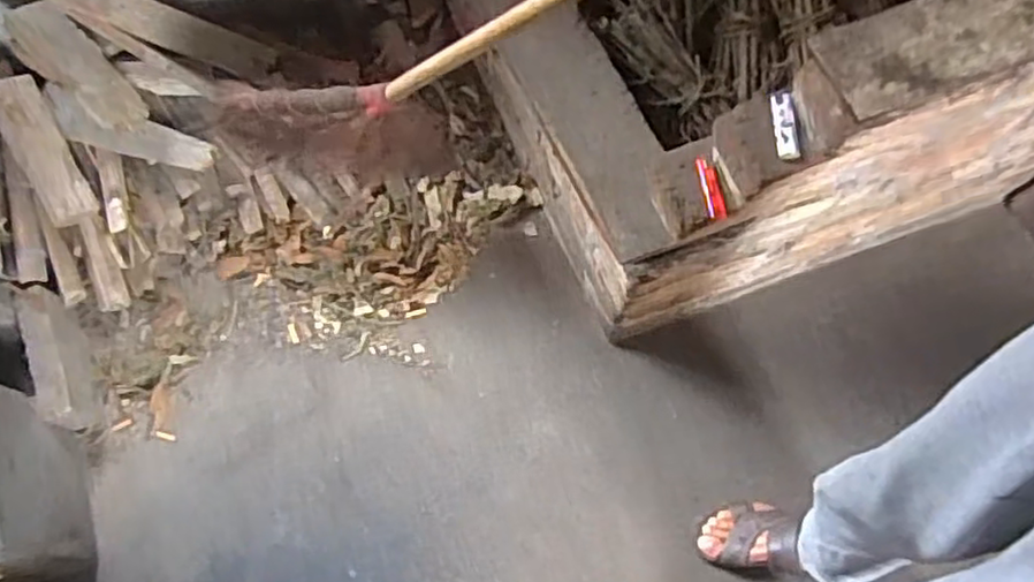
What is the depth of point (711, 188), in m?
0.959
